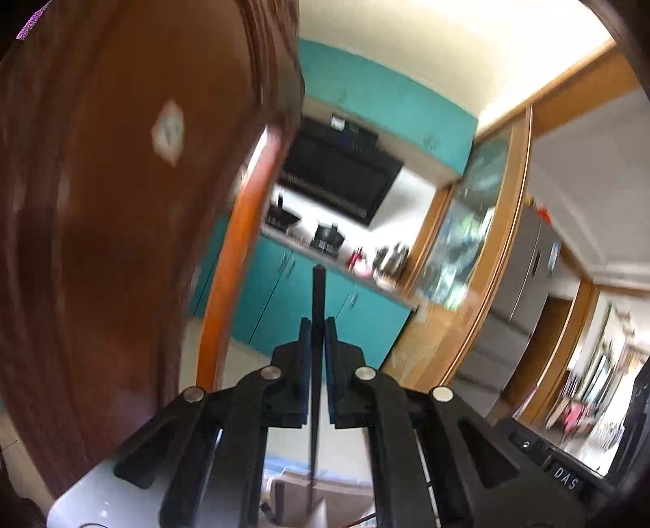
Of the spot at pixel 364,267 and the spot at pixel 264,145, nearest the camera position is the spot at pixel 264,145.
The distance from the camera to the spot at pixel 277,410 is 6.7 cm.
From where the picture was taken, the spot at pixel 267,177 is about 27.0 cm away.
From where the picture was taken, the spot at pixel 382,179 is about 180.0 cm away.
